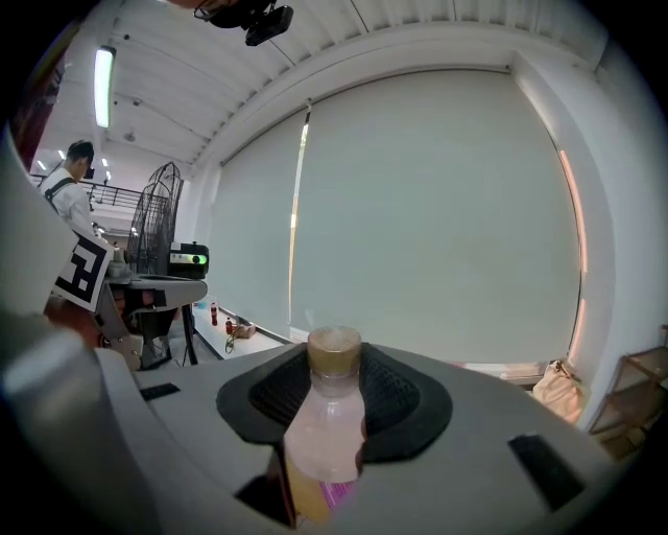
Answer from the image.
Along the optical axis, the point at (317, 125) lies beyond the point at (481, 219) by 45.2 cm.
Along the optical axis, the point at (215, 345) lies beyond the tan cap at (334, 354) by 122.9 cm.
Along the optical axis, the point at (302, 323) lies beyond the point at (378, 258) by 22.7 cm.
